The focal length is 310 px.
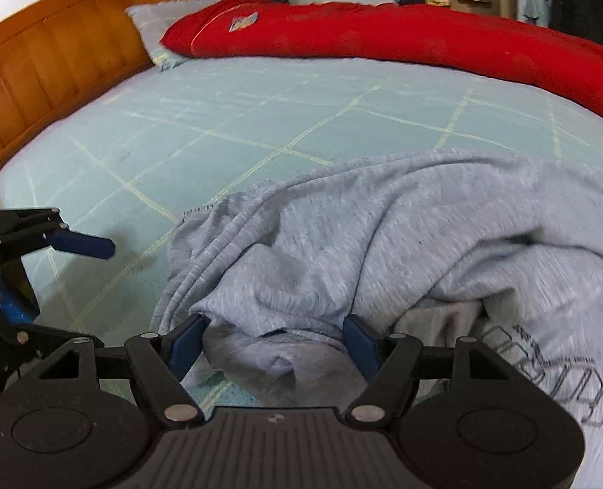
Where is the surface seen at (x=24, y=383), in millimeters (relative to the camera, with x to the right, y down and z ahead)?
(-73, 37, 56)

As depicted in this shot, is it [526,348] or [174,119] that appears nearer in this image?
[526,348]

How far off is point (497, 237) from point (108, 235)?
1.239 feet

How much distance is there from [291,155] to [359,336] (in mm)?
318

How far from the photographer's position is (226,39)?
2.883 ft

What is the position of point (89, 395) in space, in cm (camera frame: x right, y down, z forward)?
(-5.1, 3.6, 5.9)

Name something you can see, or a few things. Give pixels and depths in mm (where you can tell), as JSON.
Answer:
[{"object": "sweatshirt", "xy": [372, 231]}, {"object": "pillow", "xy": [159, 27], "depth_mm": 1039}, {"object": "wooden headboard", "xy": [31, 66], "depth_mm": 775}]

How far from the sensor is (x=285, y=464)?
0.049 meters

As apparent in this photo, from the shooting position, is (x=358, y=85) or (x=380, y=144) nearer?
(x=380, y=144)

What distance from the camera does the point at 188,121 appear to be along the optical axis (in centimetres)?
54.5

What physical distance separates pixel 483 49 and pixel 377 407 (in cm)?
75.2

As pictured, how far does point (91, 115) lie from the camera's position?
0.801m

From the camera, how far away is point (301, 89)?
1.910 feet

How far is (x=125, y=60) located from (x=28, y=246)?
4.402 feet

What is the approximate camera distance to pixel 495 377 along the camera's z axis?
7.9cm

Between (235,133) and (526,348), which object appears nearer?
(526,348)

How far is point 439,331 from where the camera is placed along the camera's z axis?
153mm

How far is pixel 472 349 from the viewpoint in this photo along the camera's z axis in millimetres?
91
